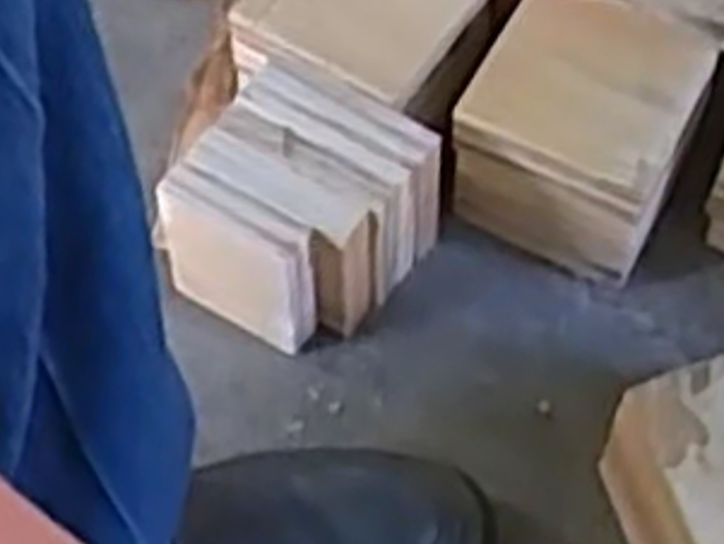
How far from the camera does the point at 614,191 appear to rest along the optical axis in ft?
2.383

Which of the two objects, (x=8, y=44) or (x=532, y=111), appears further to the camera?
(x=532, y=111)

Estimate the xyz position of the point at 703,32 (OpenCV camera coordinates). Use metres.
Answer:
(0.156, -0.109, 0.738)

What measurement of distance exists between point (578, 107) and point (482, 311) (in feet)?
0.363

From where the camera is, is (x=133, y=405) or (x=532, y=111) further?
(x=532, y=111)

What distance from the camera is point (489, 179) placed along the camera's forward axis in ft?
2.507

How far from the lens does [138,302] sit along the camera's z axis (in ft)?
1.679

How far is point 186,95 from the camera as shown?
84.2cm

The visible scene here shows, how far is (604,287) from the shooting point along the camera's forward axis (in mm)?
790

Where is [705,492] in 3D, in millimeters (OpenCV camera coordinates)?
(136, 87, 640)

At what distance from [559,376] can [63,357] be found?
12.69 inches

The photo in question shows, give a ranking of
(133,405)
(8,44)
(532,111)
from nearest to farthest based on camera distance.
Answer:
(8,44) < (133,405) < (532,111)

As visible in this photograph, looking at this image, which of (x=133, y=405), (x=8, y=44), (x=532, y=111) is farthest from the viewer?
(x=532, y=111)

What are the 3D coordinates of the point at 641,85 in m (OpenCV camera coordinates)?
(0.129, -0.086, 0.746)

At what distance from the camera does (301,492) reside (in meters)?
0.677

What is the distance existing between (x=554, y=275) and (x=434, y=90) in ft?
0.373

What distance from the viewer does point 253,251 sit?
0.707 m

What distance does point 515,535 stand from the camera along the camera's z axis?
726mm

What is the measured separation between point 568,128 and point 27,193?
0.356m

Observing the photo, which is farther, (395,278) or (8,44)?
(395,278)

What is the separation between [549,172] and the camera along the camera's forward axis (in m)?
0.739

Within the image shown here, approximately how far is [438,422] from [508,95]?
154mm

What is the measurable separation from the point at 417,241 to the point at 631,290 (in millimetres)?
109
